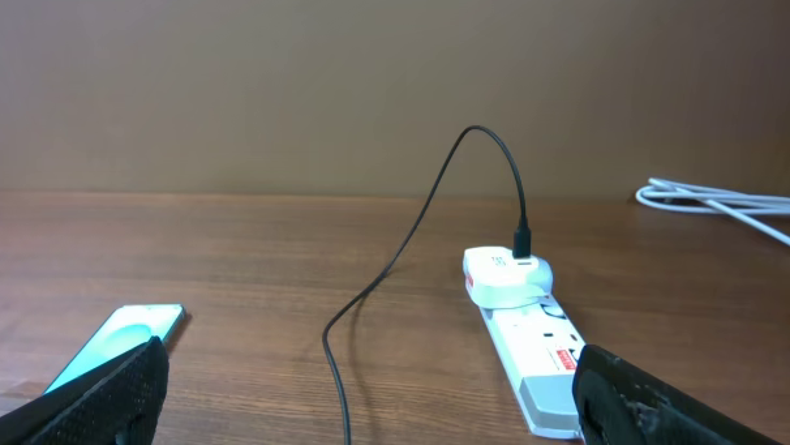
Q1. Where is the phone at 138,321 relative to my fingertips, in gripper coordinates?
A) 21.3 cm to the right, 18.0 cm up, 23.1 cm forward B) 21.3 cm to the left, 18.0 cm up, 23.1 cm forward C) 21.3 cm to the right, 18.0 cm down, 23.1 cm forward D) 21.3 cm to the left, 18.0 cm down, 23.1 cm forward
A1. D

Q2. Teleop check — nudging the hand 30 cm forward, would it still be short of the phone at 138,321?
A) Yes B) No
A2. B

